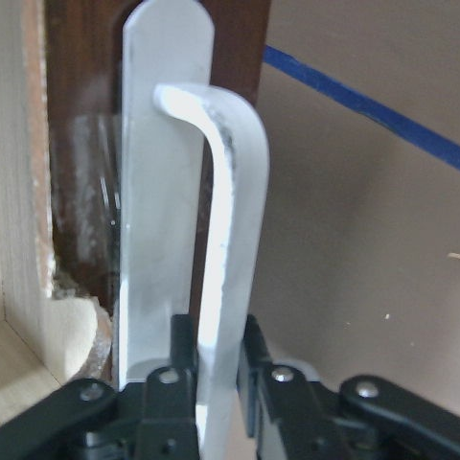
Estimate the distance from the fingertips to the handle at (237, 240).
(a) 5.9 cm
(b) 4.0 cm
a
